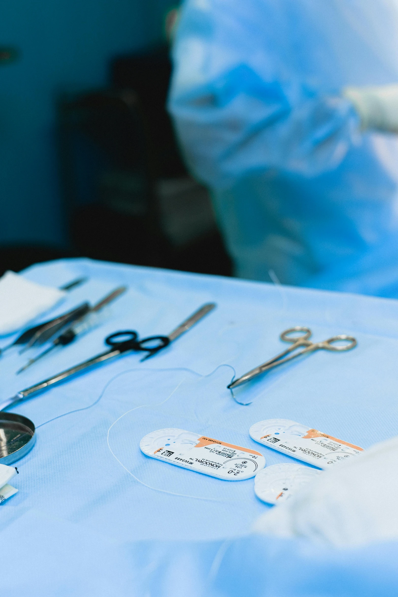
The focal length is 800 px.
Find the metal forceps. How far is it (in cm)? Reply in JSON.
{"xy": [296, 344], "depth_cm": 76.7}
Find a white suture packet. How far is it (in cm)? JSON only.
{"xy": [203, 454], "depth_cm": 63.1}
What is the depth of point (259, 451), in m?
0.635
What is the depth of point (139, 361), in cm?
78.2
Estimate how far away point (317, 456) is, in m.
0.611
